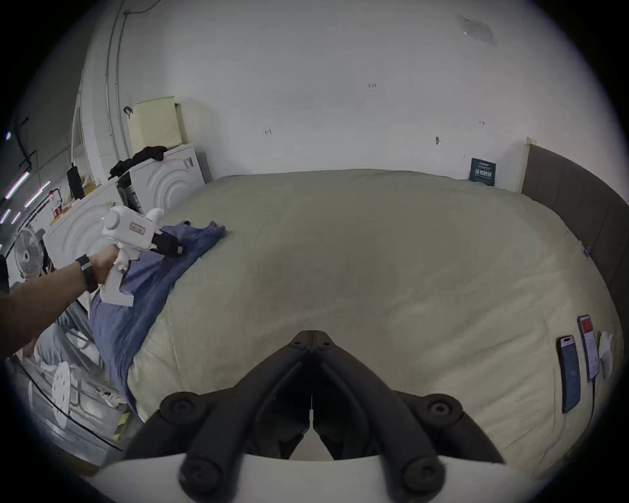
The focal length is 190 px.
I'm wondering how far the surface at 424,154 is from the surface at 387,109. Measure in centimetres. No need to be exact.
30
Next: the surface at 288,134 or the surface at 222,165, which is closer to the camera?
surface at 288,134
What depth does the camera see the surface at 387,109 at (centimetres)? No need to be exact.
72
What's the spatial distance between the surface at 304,155 and the surface at 222,165 (centimetres)? No need to be exact.
69
Distance of the surface at 301,89 from the lens (centimetres)? No need to be exact.
77
is the surface at 188,309 further away than 40 cm from cam
Return a boolean.
false
